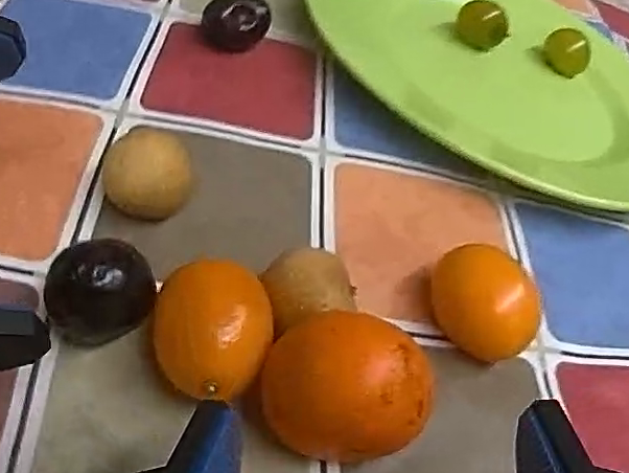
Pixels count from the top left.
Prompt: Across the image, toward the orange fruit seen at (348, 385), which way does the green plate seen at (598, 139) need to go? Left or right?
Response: Left

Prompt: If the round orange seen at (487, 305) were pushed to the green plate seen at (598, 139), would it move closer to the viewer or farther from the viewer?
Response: Farther

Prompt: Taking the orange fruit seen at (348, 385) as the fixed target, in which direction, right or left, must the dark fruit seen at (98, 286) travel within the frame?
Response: Right

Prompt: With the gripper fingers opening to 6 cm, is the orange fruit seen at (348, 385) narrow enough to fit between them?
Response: Yes

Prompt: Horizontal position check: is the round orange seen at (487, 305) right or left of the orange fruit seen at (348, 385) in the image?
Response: Right

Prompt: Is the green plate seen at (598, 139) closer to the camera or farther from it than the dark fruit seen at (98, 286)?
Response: Farther

